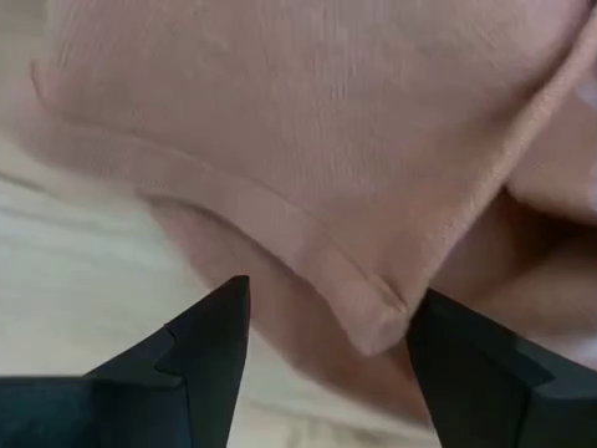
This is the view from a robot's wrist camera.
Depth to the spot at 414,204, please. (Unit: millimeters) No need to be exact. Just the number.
104

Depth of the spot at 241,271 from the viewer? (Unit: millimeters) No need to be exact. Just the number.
118

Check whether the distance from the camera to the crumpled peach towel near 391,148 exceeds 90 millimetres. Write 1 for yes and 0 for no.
1

